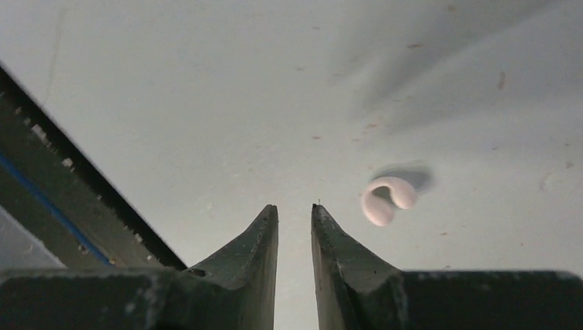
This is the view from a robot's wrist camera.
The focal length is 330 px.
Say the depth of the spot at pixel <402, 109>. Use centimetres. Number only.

15.1

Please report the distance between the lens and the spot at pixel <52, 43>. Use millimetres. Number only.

192

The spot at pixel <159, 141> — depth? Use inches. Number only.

8.1

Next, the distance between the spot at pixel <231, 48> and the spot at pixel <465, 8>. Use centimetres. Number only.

10.1

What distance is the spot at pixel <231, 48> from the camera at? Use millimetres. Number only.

161

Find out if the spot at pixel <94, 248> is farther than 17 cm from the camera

yes

